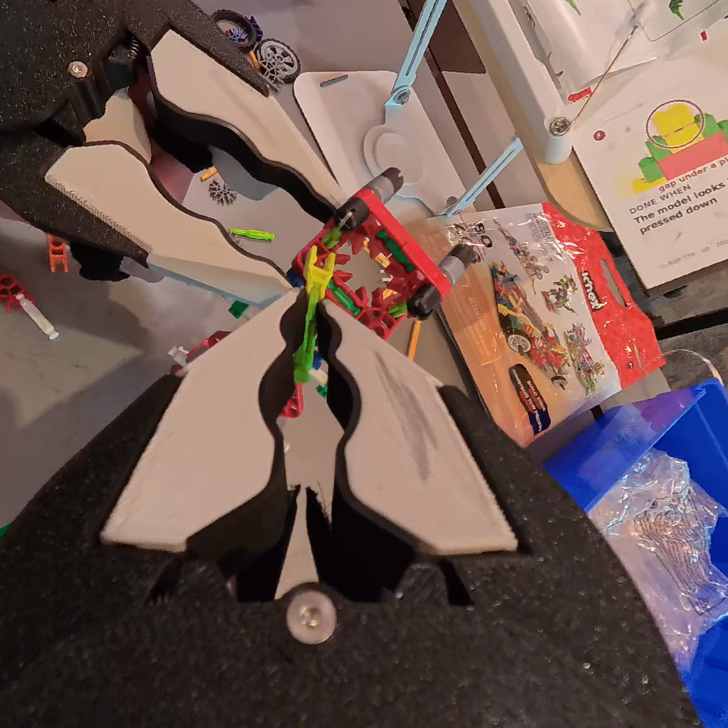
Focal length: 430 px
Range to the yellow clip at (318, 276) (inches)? 5.7 inches.
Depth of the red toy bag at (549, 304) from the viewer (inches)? It's 20.3 inches away.
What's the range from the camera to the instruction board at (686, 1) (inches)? Looks like 10.8 inches.
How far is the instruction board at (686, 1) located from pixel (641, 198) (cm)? Around 11.8 centimetres.
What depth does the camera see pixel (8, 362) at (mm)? About 234 millimetres from the camera.
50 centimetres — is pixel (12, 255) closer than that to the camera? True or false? True.
